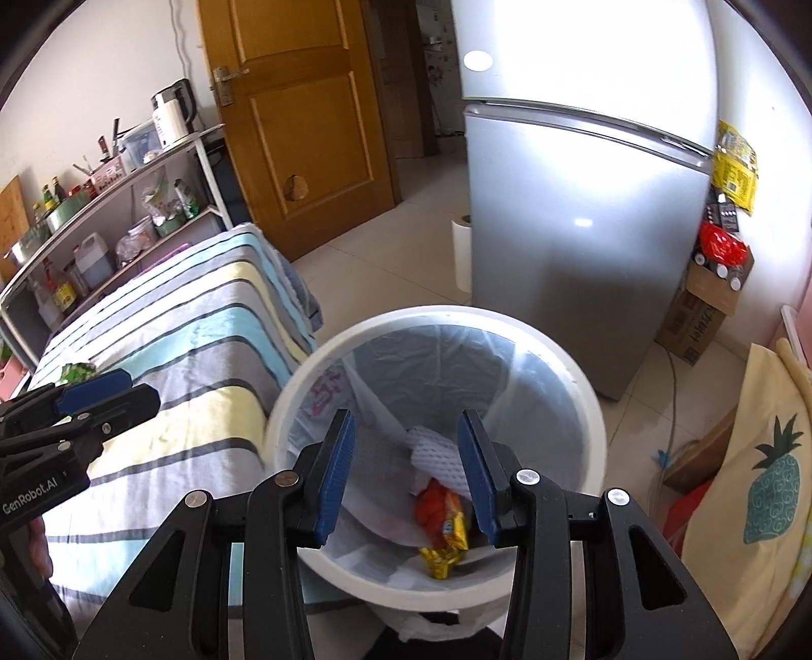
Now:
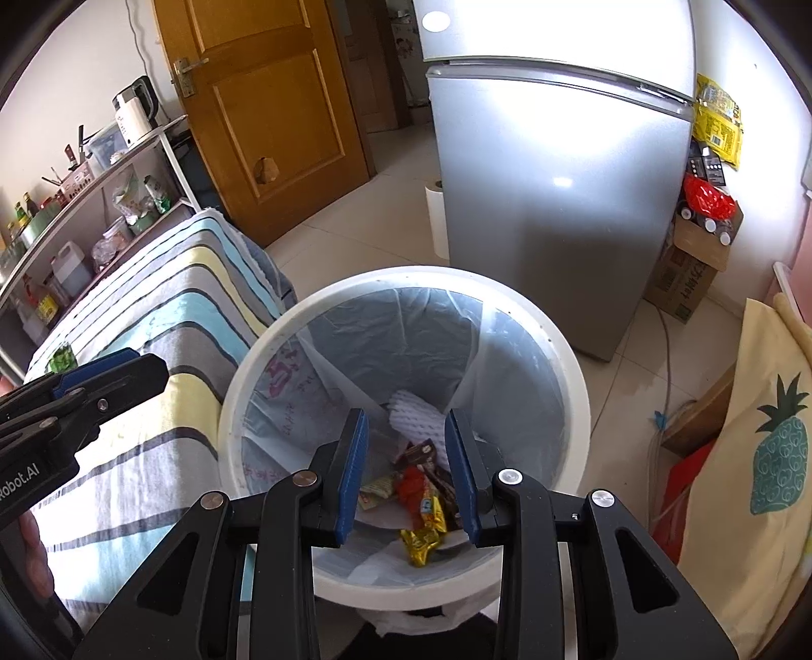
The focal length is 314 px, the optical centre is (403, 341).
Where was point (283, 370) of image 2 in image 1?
[325, 391]
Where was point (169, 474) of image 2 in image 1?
[222, 481]
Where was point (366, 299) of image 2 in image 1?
[409, 332]
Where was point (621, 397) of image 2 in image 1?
[627, 436]
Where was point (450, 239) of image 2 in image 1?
[475, 276]
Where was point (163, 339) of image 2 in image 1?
[211, 350]
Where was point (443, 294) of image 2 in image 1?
[479, 333]
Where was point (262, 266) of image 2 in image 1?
[294, 285]
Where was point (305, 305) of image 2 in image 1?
[353, 332]
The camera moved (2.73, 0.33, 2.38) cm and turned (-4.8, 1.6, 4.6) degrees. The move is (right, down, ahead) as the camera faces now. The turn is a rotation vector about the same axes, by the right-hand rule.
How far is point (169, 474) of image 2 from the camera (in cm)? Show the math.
In image 1: (222, 481)
Lens distortion: too large to triangulate
Depth ~ 12.5 cm
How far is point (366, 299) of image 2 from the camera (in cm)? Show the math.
In image 1: (409, 332)
Lens distortion: small
Without the rotation = (409, 332) rotated by (4.8, -1.6, -4.6) degrees = (398, 305)
Disparity in x = 398 - 366 = 32 px
Pixels from centre = 398 - 403 = -5 px
Depth = (focal length * move right - pixels from centre * move ahead) / disparity = (314 * 2.73 - (-5) * 2.38) / 32 = (857.22 - (-11.9)) / 32 = 869.12 / 32 = 27.2 cm
